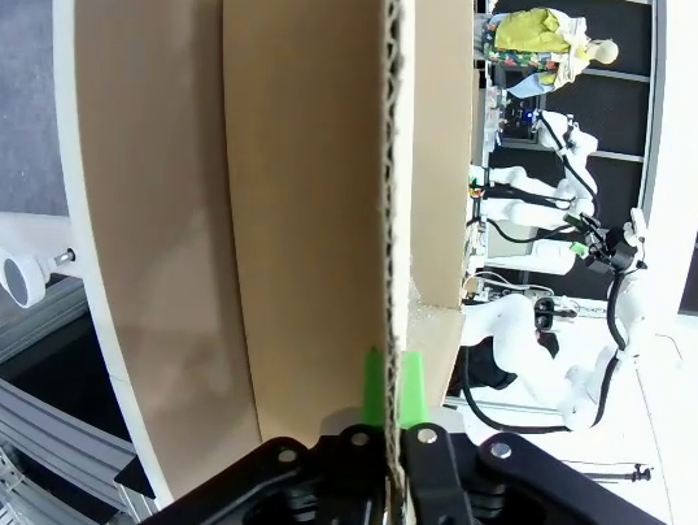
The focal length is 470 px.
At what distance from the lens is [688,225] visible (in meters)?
4.078

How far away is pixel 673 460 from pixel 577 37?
3.247 metres

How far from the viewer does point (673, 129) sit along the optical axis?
3.760m

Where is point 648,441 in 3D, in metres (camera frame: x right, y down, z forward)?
(2.431, 1.487, 3.124)

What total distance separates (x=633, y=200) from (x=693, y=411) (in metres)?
2.315

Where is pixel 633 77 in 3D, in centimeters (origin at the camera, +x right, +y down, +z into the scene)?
(283.4, -185.4, 385.5)

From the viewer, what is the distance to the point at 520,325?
1.233 metres

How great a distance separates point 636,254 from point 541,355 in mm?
461

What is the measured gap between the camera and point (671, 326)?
4.443 meters

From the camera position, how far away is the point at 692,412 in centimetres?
327.7

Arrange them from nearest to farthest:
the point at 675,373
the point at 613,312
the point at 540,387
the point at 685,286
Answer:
1. the point at 613,312
2. the point at 540,387
3. the point at 675,373
4. the point at 685,286

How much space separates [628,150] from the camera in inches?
165.56

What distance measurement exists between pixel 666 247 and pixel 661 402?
68.39 inches

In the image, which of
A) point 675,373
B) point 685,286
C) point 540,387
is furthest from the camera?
point 685,286

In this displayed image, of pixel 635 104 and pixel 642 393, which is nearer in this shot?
pixel 642 393

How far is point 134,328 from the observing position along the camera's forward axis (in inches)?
7.01

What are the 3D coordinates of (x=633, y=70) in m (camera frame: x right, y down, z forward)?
(2.843, -1.925, 3.848)

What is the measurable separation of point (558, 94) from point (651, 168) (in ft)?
4.105

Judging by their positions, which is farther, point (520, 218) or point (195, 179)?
point (520, 218)

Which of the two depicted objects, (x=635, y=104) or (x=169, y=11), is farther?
(x=635, y=104)

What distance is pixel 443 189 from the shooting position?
1.601 feet

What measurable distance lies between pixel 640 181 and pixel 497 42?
8.542ft

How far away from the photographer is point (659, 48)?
359.0 centimetres
